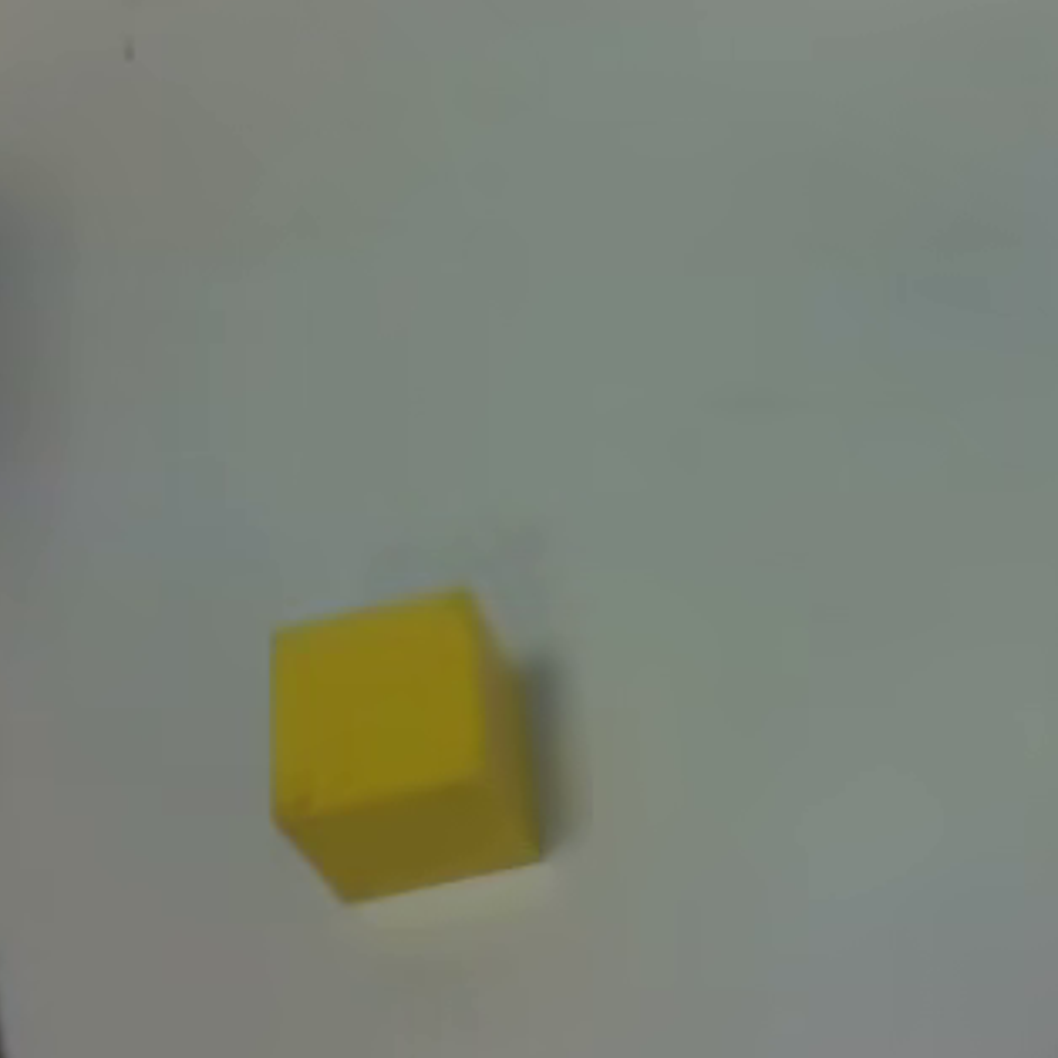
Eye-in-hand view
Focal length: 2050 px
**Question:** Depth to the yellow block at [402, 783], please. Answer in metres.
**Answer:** 0.374 m.

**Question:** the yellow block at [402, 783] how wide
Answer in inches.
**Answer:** 2.0 in.

